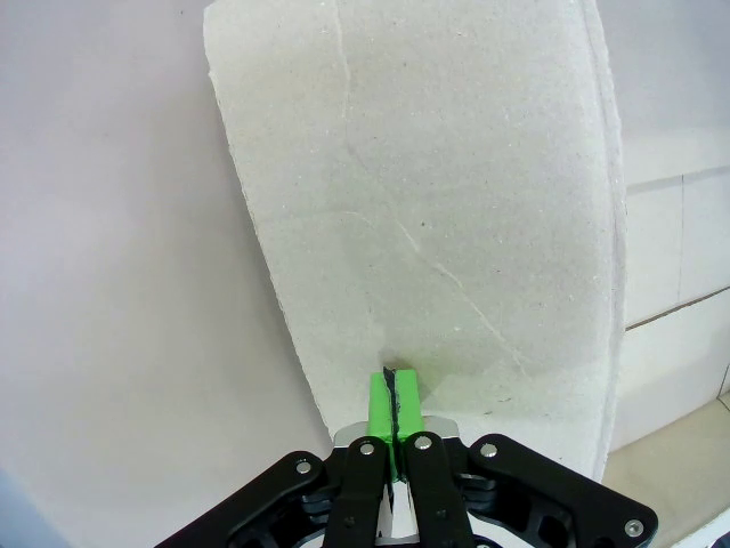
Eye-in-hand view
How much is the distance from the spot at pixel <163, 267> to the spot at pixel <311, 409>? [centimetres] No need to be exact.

Somewhere around 12 cm.

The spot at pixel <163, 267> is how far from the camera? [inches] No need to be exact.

It's about 8 in away.

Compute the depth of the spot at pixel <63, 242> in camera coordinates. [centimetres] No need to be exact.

Estimated at 19 cm.

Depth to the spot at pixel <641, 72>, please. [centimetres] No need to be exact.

17 cm from the camera.

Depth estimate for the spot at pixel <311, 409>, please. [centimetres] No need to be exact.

Somewhere near 23 cm.

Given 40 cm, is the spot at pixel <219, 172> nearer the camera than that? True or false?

True

